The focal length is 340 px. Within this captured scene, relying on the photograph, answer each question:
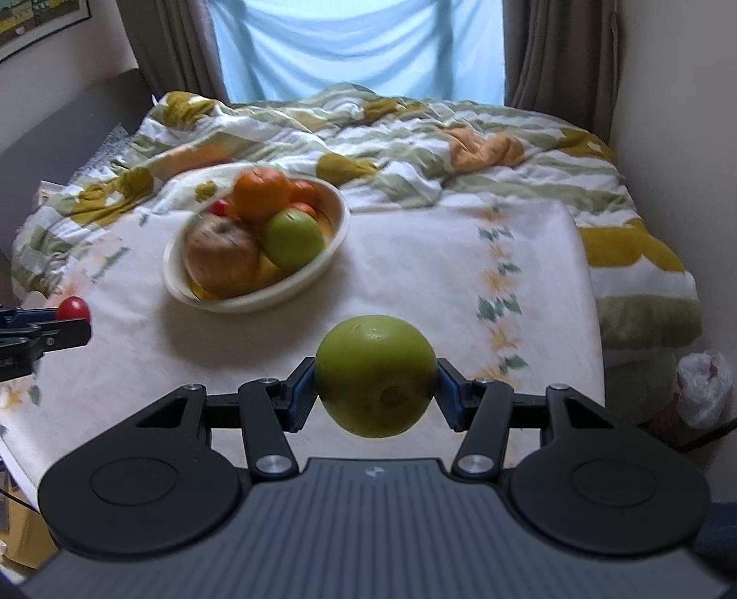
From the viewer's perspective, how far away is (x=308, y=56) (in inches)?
50.29

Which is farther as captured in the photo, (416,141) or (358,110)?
(358,110)

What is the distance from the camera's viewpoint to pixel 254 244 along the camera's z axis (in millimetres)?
272

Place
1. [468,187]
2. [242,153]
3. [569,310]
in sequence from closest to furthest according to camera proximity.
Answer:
1. [569,310]
2. [468,187]
3. [242,153]

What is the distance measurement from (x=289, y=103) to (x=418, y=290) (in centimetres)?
119.9

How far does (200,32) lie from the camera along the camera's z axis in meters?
1.050

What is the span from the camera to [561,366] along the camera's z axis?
0.215 meters

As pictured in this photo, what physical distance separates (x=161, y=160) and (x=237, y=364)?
0.935m

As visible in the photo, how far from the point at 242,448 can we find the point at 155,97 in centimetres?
183.8

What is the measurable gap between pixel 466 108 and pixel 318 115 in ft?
1.621

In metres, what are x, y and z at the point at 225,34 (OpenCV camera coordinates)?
(-0.692, -1.174, 1.197)

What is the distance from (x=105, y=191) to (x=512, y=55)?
151.4 cm

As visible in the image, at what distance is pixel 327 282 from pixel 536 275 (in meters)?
0.187

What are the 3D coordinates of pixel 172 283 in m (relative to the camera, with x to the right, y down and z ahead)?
(-0.184, 0.000, 0.277)

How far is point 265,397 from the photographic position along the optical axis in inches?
3.44

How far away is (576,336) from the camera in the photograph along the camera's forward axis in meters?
0.227

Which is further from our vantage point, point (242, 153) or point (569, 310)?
point (242, 153)

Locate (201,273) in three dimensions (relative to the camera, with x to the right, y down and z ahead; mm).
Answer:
(-139, -8, 257)

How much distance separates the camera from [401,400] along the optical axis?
11.3cm

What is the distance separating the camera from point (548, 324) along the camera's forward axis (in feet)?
0.801

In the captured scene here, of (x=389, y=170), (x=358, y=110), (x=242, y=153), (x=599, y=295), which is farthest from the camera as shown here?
(x=358, y=110)

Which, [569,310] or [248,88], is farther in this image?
[248,88]

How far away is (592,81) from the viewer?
0.918 meters
